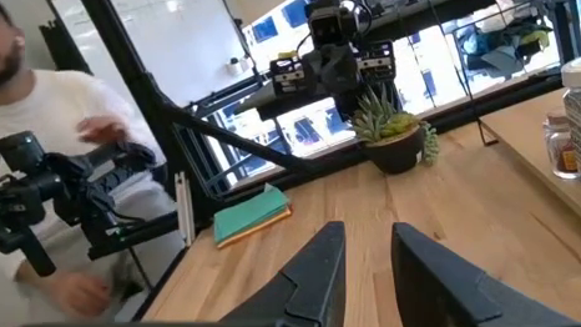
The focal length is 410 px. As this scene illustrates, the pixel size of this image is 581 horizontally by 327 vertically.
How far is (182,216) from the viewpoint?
0.778 meters

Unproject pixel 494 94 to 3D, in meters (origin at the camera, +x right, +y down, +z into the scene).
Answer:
(0.394, -0.134, 0.744)

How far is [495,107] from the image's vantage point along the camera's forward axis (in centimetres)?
70.4

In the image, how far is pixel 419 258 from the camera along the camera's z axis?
0.258 ft

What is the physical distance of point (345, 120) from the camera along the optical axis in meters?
0.693

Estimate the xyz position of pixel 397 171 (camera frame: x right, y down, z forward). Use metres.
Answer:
(0.171, 0.013, 0.631)

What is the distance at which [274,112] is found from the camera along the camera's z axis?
1090 mm

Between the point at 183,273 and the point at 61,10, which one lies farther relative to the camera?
the point at 61,10

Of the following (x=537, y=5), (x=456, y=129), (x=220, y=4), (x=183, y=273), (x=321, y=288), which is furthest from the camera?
(x=220, y=4)

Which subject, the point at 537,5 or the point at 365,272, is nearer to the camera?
the point at 365,272

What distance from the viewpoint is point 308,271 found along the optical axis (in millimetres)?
74

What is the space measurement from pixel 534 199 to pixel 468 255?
4.36 inches

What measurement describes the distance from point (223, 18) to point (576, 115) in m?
3.460

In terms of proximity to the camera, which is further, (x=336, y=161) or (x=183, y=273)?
(x=336, y=161)

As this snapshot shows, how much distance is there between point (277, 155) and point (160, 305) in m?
0.343

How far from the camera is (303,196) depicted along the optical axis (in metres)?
0.719

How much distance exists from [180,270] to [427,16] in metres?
0.804

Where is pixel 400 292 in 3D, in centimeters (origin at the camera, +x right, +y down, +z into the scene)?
(2.6, 3.0, 9.2)

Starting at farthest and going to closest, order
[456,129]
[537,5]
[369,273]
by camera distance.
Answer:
[537,5], [456,129], [369,273]

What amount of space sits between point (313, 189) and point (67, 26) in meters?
2.663

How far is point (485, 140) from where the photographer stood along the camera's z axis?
1.996ft

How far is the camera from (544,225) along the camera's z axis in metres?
0.370

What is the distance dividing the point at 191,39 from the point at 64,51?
0.871 m
